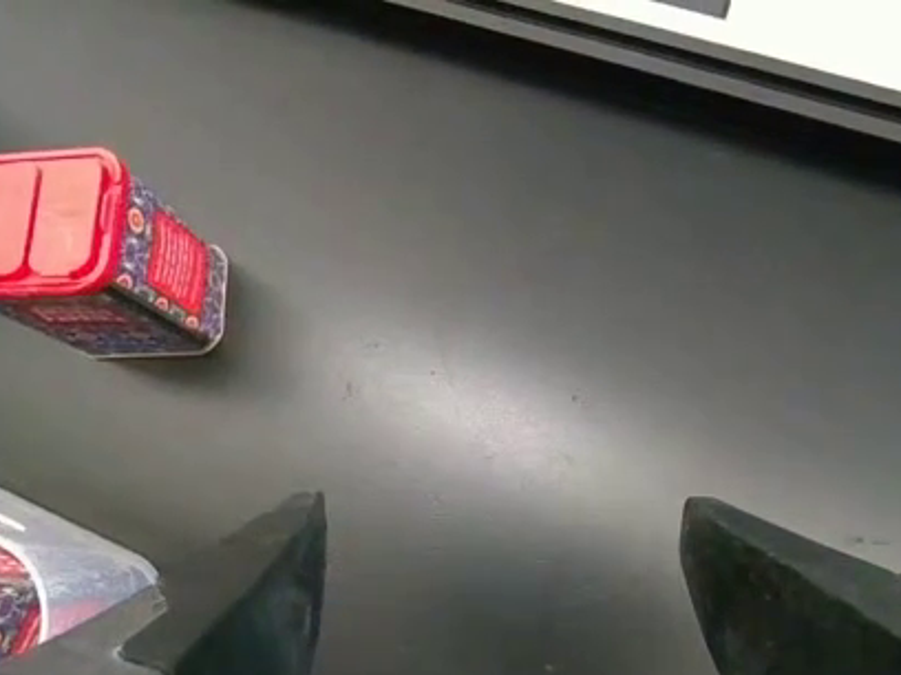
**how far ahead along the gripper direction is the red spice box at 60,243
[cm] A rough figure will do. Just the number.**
13

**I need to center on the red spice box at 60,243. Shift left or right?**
left

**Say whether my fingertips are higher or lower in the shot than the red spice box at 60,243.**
lower

